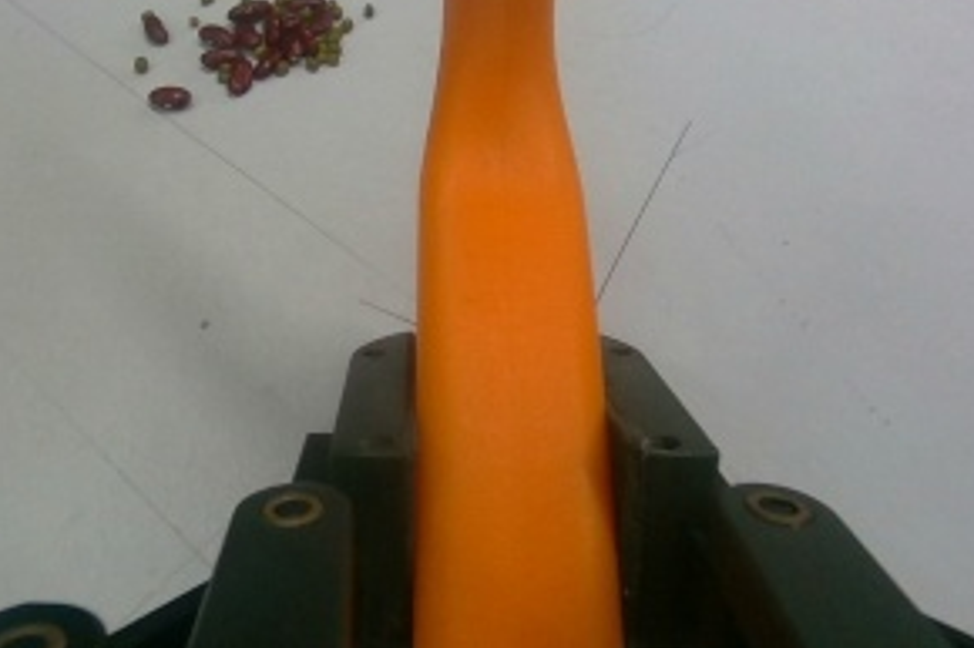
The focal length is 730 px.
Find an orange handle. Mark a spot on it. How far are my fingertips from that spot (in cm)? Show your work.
Where the fingertips would meet: pixel (483, 394), depth ≈ 11.2 cm
Orange handle: pixel (518, 646), depth ≈ 7.4 cm
Ahead = object depth - fingertip depth = 7.4 - 11.2 = -3.8 cm
Right of the fingertips ≈ 0.1 cm
Down from the fingertips ≈ 2.3 cm
Straight-line distance = sqrt(ahead^2 + right^2 + down^2) = sqrt((-3.8)^2 + 0.1^2 + 2.3^2) = 4.4 cm
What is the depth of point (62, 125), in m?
0.255
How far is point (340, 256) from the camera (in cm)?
22.7
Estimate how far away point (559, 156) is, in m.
0.110
